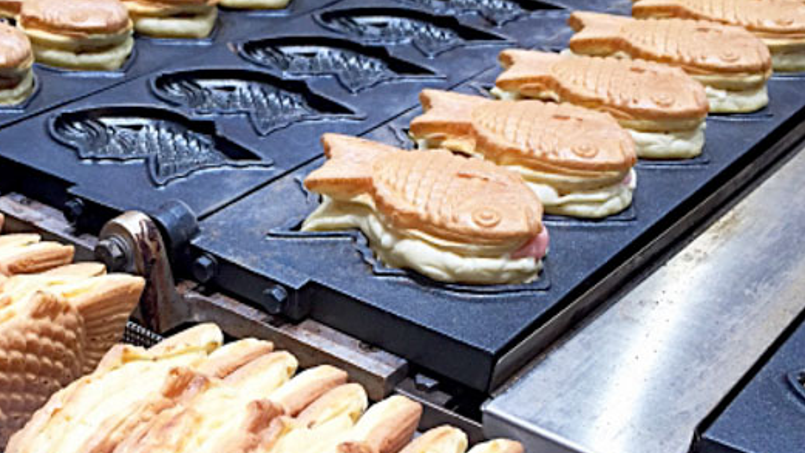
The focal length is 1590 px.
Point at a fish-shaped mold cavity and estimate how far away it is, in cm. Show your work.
Position in the image: (149, 141)
Endpoints: (48, 124), (263, 160)
Span in the image = √((263 - 48)² + (160 - 124)²) = 218 px
Actual span ≈ 13.7 cm
Depth = focal length · actual span / span in the image = 1590 · 13.7 / 218 = 99.9 cm
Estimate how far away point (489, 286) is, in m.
0.825
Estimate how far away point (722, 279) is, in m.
0.850
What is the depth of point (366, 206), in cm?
87.2
